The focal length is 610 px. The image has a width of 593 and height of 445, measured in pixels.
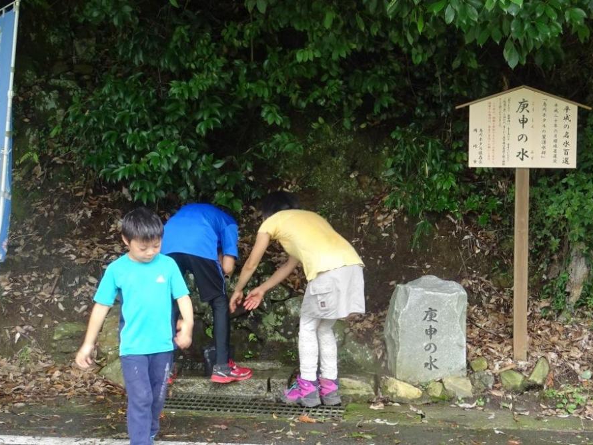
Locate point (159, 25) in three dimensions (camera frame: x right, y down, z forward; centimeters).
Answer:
(-145, -209, 642)

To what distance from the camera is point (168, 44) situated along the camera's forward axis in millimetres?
6228

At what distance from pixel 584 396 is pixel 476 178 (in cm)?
296

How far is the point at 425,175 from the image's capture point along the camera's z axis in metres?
6.90

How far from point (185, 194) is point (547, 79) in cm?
430

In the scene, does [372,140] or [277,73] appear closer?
[277,73]

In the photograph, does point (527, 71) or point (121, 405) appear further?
point (527, 71)

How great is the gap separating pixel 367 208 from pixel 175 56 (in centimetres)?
285

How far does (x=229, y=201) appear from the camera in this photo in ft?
21.8

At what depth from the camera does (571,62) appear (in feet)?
21.7

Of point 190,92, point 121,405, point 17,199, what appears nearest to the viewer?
point 121,405

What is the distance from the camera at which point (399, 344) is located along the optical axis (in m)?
5.24

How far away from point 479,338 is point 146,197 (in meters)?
3.63

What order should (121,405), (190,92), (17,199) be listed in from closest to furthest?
(121,405)
(190,92)
(17,199)

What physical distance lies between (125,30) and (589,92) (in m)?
4.97

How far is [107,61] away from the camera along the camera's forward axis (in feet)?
26.0

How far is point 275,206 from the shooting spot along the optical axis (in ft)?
17.1

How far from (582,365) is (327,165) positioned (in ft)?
12.2

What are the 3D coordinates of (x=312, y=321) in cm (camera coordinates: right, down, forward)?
(13, 81, 501)

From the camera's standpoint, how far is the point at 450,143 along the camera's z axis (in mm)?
7226

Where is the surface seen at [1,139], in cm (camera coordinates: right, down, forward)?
(-276, -78, 566)

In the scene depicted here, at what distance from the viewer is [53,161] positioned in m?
7.63
